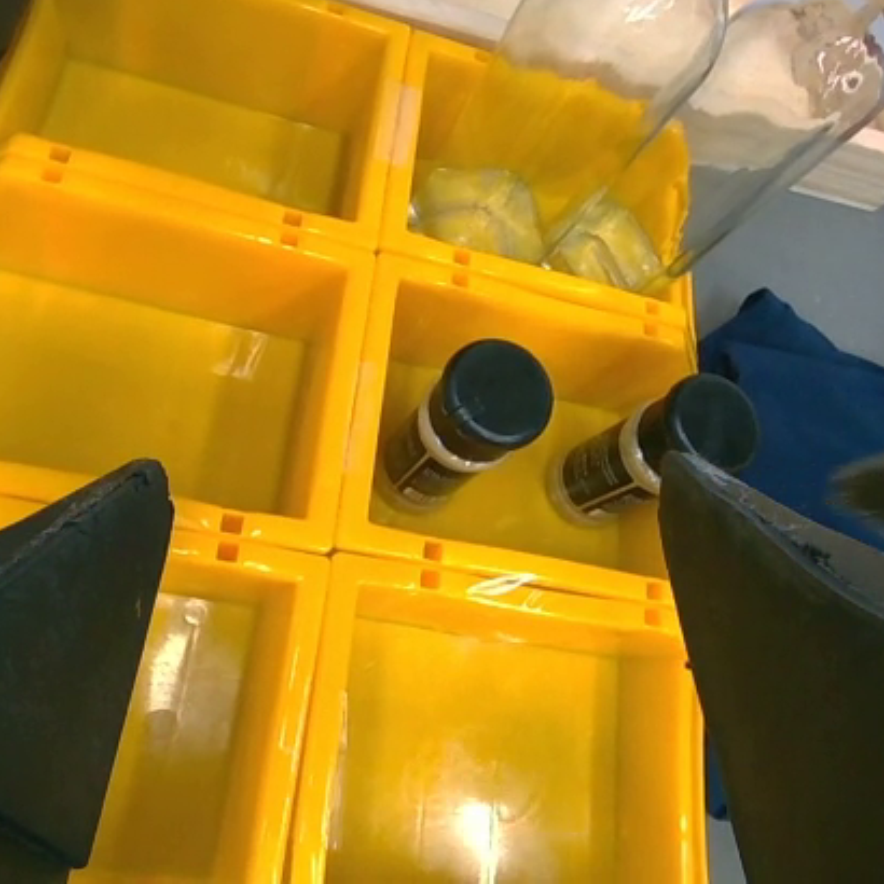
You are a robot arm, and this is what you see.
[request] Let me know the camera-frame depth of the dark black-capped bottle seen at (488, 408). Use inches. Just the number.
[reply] 11.4
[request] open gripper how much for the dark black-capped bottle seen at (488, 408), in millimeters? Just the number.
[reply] 34
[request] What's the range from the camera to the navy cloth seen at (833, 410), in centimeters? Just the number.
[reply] 43.8
